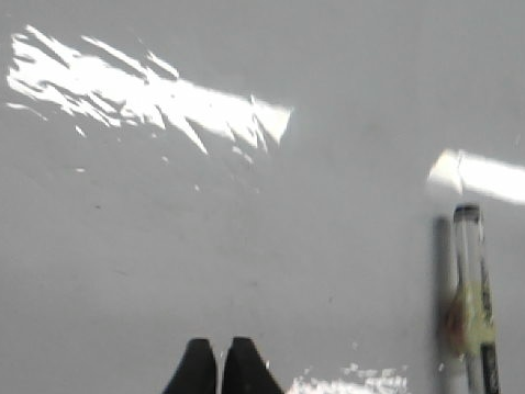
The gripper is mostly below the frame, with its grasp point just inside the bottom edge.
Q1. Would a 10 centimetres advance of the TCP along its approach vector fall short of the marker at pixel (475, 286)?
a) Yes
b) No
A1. a

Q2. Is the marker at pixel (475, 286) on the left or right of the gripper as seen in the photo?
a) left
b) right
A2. b

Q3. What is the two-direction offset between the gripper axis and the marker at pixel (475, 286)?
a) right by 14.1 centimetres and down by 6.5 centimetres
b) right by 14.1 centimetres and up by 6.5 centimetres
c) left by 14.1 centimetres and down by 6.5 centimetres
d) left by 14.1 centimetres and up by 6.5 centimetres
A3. a

